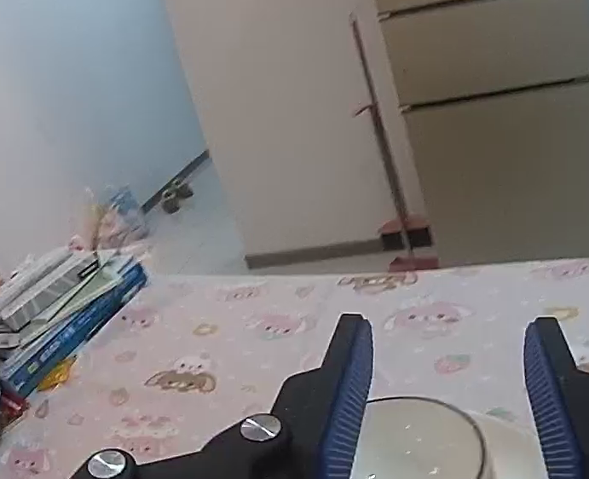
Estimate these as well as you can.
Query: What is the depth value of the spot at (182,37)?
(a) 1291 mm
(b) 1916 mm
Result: b
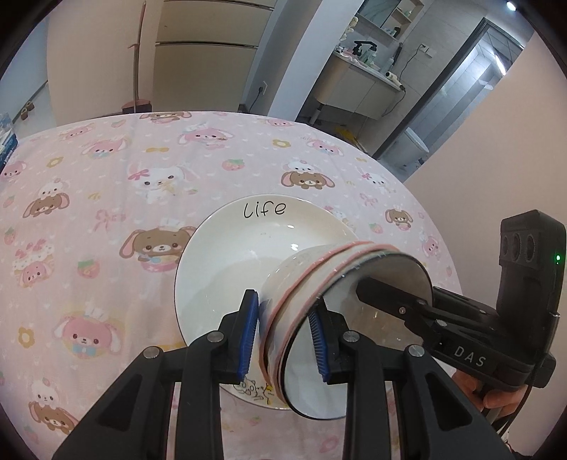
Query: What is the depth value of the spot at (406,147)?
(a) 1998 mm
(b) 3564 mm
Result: a
